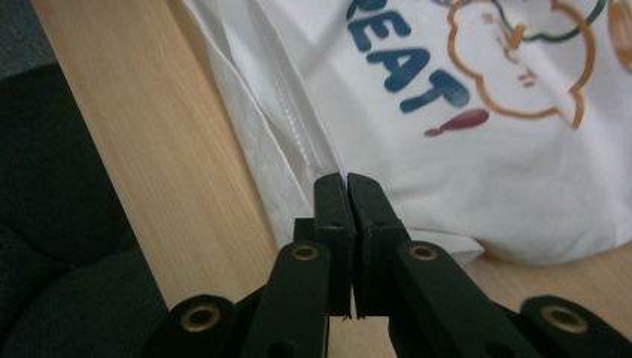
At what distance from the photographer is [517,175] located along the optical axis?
171 millimetres

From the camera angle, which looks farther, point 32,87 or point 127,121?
point 32,87

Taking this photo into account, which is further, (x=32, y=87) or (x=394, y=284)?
(x=32, y=87)

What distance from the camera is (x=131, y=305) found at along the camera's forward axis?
0.636 ft

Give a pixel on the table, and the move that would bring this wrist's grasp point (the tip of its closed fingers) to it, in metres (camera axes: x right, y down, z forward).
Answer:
[125,140], offset (-0.115, -0.028, 0.069)

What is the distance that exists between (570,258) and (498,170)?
54 mm

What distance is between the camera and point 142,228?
165 millimetres

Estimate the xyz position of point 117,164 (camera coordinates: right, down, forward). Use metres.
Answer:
(-0.109, -0.008, 0.176)

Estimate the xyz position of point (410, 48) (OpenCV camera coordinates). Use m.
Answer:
(0.057, -0.079, 0.195)

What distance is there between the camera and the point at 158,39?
8.03 inches

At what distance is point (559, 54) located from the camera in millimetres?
196

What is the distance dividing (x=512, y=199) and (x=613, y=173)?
6.0 centimetres

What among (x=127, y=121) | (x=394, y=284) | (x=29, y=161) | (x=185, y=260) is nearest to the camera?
(x=394, y=284)

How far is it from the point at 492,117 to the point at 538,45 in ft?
0.204

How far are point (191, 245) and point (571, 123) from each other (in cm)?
21.8

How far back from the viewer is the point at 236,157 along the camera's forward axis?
177mm

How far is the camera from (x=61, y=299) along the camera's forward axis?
0.203 metres

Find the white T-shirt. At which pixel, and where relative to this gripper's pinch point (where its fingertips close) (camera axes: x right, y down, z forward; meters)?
(462, 172), offset (0.069, -0.010, 0.059)

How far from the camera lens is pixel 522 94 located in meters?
0.188
